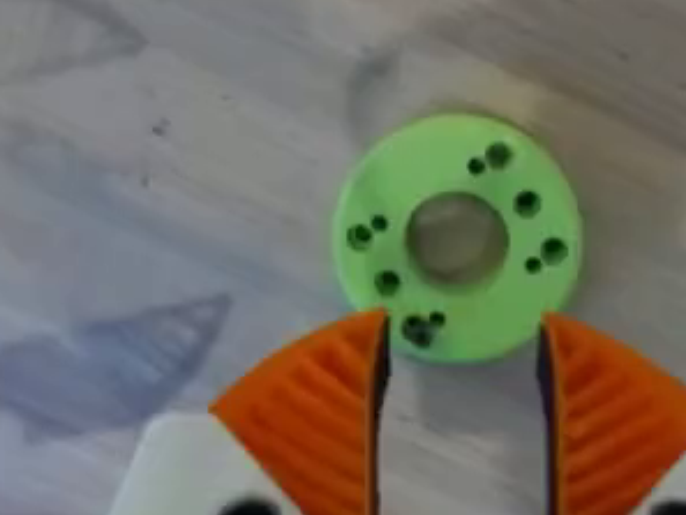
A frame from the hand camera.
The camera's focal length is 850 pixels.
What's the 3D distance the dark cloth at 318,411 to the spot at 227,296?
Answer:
I can't tell, because I don't see any dark cloth.
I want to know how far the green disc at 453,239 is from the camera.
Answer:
31.4 cm.
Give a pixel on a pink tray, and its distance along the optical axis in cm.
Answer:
I don't see a pink tray.
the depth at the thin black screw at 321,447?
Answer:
The camera can't see the thin black screw from here.
